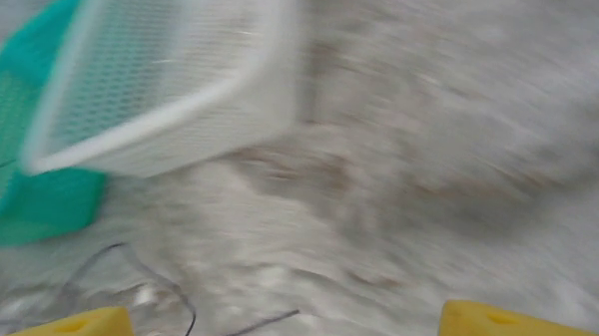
### Which thirds line could the white basket at pixel [178, 74] reach without crossing the centre of the frame: right or left?
Left.

### For someone looking through this camera's viewfinder, is the teal basket at pixel [10, 208] on their right or left?
Left.

### Would rotating the camera to the right push the teal basket at pixel [10, 208] further from the centre of view?
Yes.

